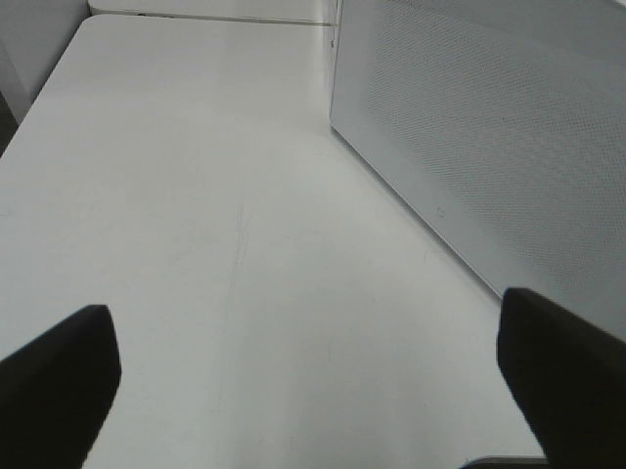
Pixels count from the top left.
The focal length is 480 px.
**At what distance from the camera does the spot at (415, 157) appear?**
441 mm or so.

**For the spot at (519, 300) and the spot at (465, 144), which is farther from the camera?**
Looks like the spot at (465, 144).

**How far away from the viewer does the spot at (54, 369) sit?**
I'd estimate 94 mm.

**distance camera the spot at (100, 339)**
Looks like 111 mm.

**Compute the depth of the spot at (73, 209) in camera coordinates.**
Roughly 460 mm from the viewpoint.

